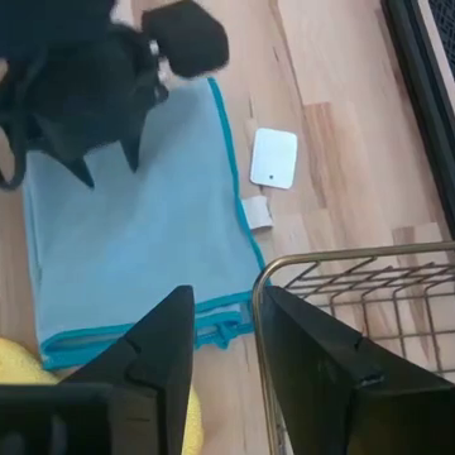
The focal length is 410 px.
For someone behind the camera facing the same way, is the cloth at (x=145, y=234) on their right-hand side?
no
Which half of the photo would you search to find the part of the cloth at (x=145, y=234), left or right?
left
